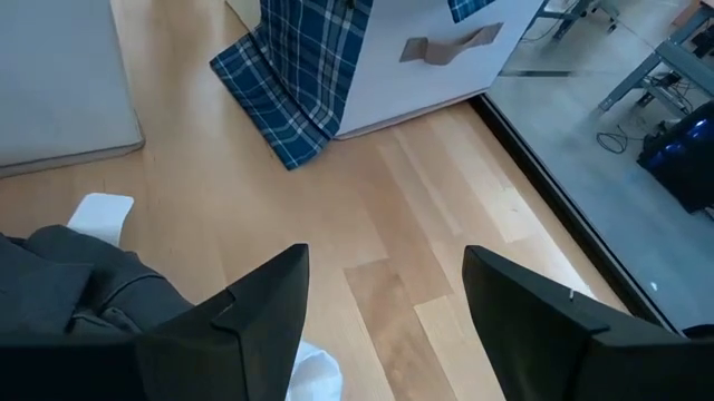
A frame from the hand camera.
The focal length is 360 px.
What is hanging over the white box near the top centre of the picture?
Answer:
It is a blue plaid cloth with white lines.
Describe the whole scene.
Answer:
The camera looks down past two black gripper fingers at a light wooden floor. A white box with a strap handle and some plaid fabric sits near the top, and dark fabric lies at the lower left. On the right, past a dark edge, is a grey floor area with furniture legs and cables.
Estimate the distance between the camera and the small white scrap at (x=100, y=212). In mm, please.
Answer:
269
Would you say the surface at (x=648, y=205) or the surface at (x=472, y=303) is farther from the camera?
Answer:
surface at (x=648, y=205)
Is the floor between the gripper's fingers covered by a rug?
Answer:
No, the floor there is bare wood.
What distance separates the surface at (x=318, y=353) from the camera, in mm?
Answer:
258
